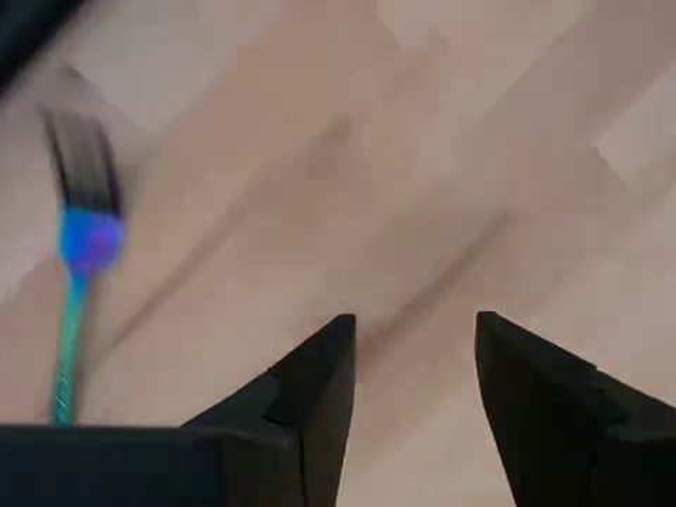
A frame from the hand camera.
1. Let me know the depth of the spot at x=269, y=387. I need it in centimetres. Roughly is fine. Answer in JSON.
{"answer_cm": 7}
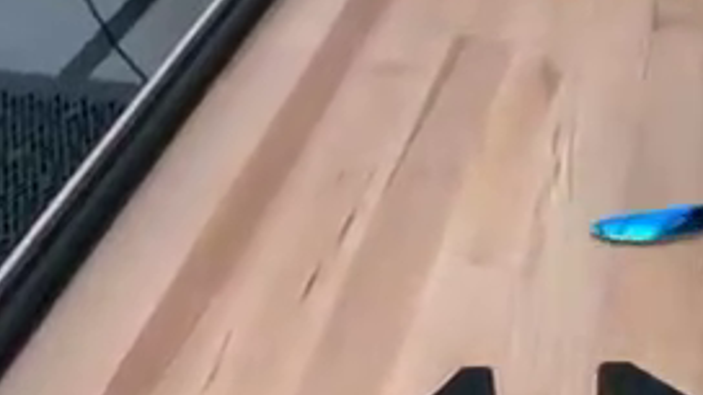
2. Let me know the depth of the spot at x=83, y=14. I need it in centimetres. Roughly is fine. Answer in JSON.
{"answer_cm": 220}
